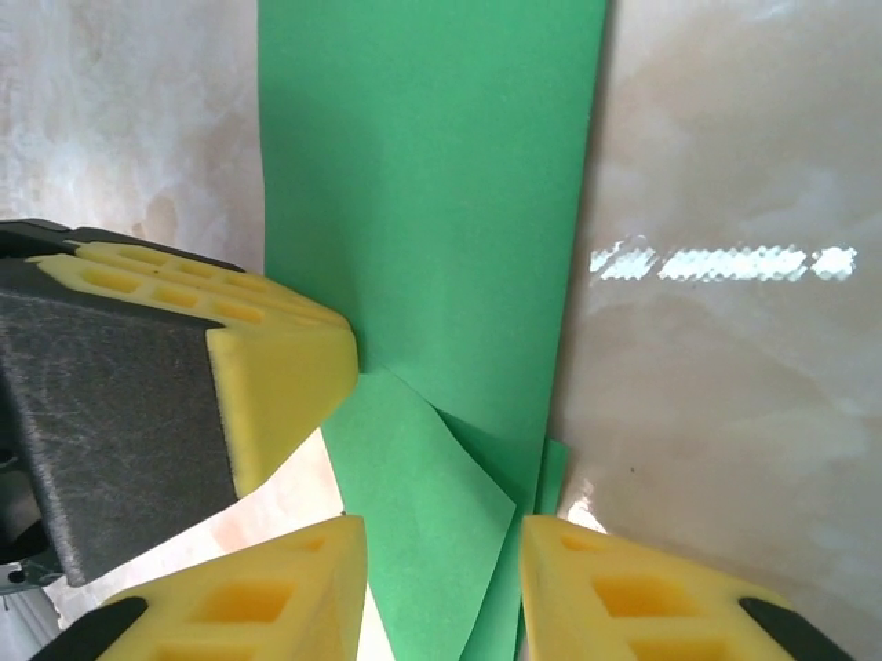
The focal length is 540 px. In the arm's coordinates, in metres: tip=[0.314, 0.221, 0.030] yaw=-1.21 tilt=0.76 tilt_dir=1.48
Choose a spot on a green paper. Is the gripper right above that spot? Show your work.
Green paper: at (436, 515)
Where the gripper would land: (513, 499)
Offset right in the image ≈ -0.021 m
Offset up in the image ≈ -0.010 m
Image right, in the arm's axes = (cos(yaw), sin(yaw)) = (cos(-1.21), sin(-1.21)) = (0.353, -0.936)
Image up, in the arm's axes = (-sin(yaw), cos(yaw)) = (0.936, 0.353)
Move = offset right × image right + offset up × image up = -0.021 × (0.353, -0.936) + (-0.010) × (0.936, 0.353) = (-0.017, 0.016) m
New position = tip + move = (0.314, 0.221) + (-0.017, 0.016) = (0.297, 0.237) m
Distance to move = √((-0.017)² + 0.016²) = 0.023 m
Lined up (within 0.02 m)? 0.023 ≥ 0.02, so no
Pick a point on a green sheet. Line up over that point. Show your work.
Green sheet: at (423, 124)
Where the gripper would land: (513, 499)
Offset right in the image ≈ -0.021 m
Offset up in the image ≈ 0.075 m
Image right, in the arm's axes = (cos(yaw), sin(yaw)) = (cos(-1.21), sin(-1.21)) = (0.353, -0.936)
Image up, in the arm's axes = (-sin(yaw), cos(yaw)) = (0.936, 0.353)
Move = offset right × image right + offset up × image up = -0.021 × (0.353, -0.936) + 0.075 × (0.936, 0.353) = (0.063, 0.046) m
New position = tip + move = (0.314, 0.221) + (0.063, 0.046) = (0.377, 0.267) m
Distance to move = √(0.063² + 0.046²) = 0.078 m
Lined up before moving (within 0.02 m)? 0.078 ≥ 0.02, so no
